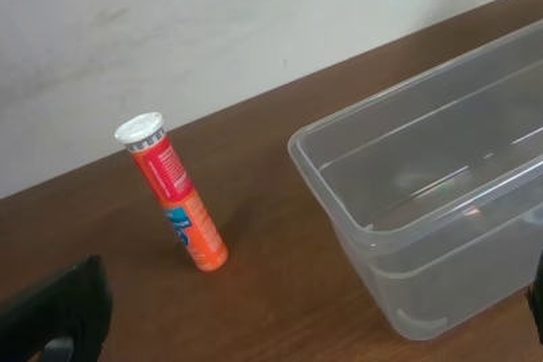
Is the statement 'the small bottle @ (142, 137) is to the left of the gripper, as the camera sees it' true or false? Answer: True
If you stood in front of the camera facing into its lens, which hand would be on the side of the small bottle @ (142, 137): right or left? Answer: Right
